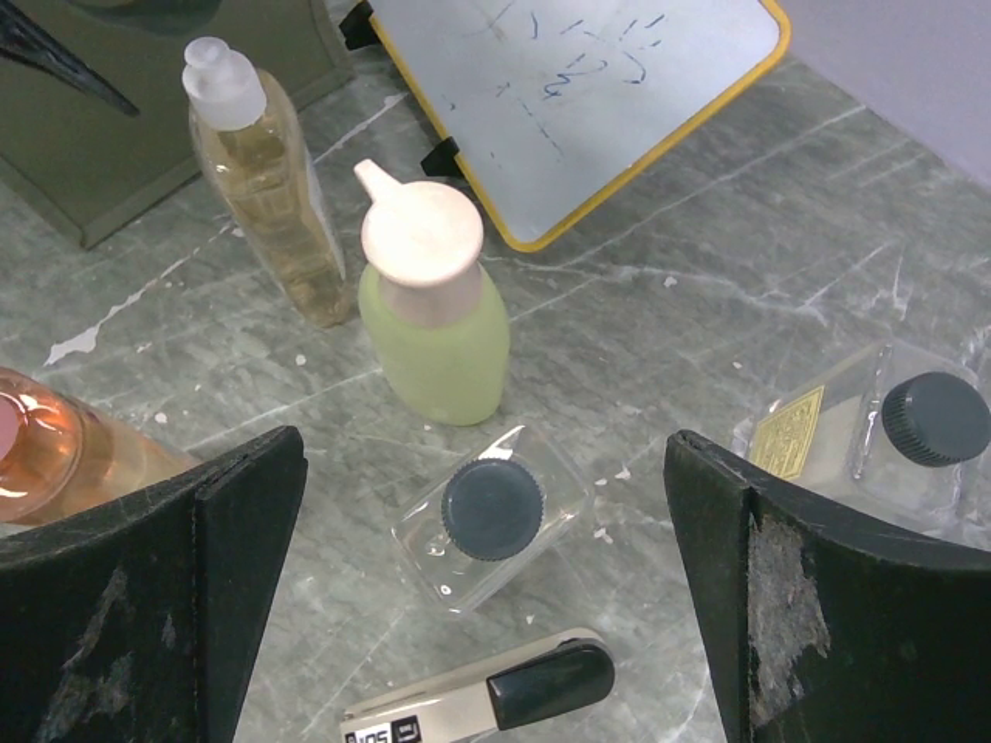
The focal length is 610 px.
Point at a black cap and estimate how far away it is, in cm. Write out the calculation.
Position in the image: (937, 418)
Edges: (922, 374), (951, 462)
Size in pixels = sqrt((951 - 922)**2 + (462 - 374)**2) = 93 px
Physical size ~ 3.5 cm
Depth = focal length * physical size / size in pixels = 610 * 3.5 / 93 = 23.0 cm
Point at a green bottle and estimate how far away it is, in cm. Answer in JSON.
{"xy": [435, 318], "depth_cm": 26.4}
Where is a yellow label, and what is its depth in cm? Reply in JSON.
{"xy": [782, 440], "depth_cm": 31.6}
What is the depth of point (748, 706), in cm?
10.1
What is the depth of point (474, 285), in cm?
26.0
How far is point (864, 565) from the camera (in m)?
0.069
